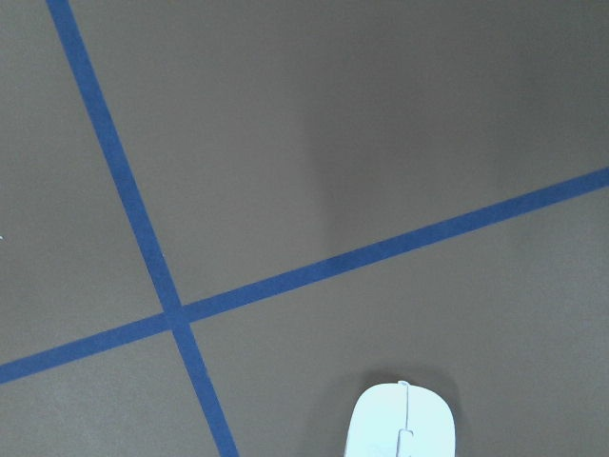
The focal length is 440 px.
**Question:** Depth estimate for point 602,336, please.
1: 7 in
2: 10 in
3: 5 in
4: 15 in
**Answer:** 2

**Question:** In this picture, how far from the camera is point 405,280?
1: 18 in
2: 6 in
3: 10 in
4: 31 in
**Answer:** 3

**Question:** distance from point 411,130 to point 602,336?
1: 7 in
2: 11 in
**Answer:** 1

